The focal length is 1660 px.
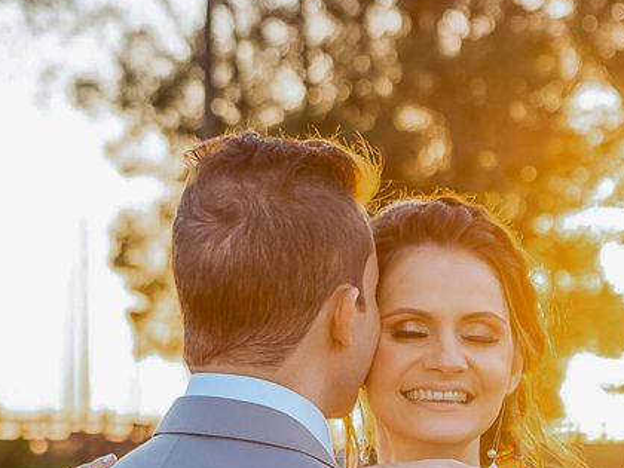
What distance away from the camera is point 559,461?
5224mm

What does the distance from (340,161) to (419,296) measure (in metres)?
1.14

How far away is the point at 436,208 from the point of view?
4490mm

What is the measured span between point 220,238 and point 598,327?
24672 millimetres

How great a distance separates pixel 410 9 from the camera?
27224 mm

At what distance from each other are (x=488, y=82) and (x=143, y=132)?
23.6ft

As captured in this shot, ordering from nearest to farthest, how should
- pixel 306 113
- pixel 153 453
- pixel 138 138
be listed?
pixel 153 453 → pixel 306 113 → pixel 138 138

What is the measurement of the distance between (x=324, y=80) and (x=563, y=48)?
3998mm

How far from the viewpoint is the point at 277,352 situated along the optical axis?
2.88 metres

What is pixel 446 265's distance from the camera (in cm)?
429

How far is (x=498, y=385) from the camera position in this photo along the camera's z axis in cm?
418

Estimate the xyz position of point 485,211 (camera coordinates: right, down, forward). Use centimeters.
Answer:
(49, -6, 465)

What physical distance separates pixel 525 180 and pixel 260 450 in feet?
75.4

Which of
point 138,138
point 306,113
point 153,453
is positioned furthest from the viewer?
point 138,138

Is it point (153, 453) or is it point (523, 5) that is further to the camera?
point (523, 5)

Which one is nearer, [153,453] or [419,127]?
[153,453]

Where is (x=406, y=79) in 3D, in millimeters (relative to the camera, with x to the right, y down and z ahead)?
(1451, -2377, 25468)

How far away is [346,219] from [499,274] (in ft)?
4.97

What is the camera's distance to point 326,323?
294cm

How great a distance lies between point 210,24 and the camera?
22788 millimetres

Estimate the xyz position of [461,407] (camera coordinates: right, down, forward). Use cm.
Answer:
(37, 43, 415)

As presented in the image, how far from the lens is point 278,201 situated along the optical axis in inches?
115

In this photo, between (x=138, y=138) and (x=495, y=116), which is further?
(x=138, y=138)
